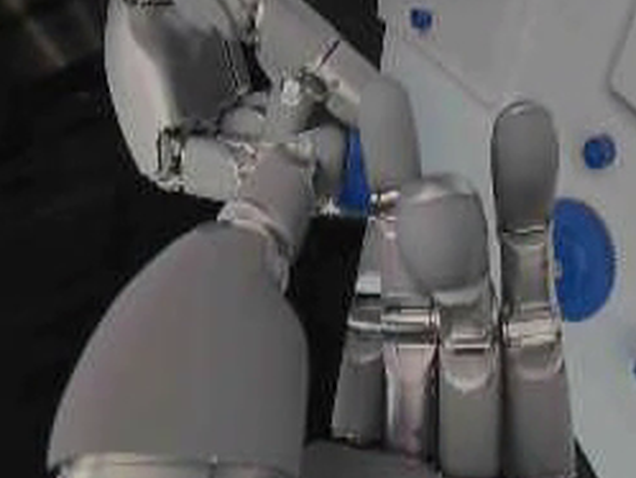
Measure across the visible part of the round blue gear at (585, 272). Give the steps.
True size ≈ 5.3 cm
Endpoints: (580, 204), (589, 318)
Size in pixels = √((589 - 580)² + (318 - 204)²) = 114 px
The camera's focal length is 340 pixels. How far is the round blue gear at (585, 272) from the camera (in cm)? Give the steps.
Distance = focal length · true size / size in pixels = 340 · 5.3 / 114 = 15.8 cm
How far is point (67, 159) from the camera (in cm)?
100.5
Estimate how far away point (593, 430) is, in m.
0.174
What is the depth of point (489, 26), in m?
0.182
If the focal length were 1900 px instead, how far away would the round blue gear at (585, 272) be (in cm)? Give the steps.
Distance = focal length · true size / size in pixels = 1900 · 5.3 / 114 = 88.3 cm
